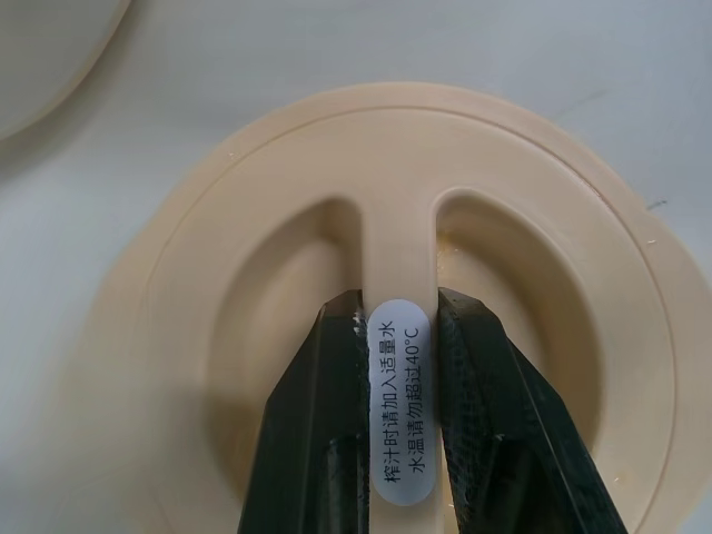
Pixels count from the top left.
<question>From this vantage point, how far off is the point at <140, 260>?</question>
<answer>About 9.7 cm.</answer>
<question>Find the depth of the point at <447, 159>.</question>
<answer>About 9.8 cm.</answer>
<question>Which one is more in the foreground, the point at <96, 349> or the point at <473, 486>?</question>
<answer>The point at <473, 486>.</answer>
<question>At what distance from the camera does the point at <557, 110> appear?</question>
<answer>About 11.4 cm.</answer>
<question>Depth of the point at <150, 505> from the viewer?</question>
<answer>About 8.8 cm.</answer>
<question>Less than 4 cm from the camera: is that where the point at <601, 429> is?</question>
<answer>No.</answer>
<question>need distance the point at <140, 260> to the point at <447, 159></question>
<answer>About 7.2 cm.</answer>
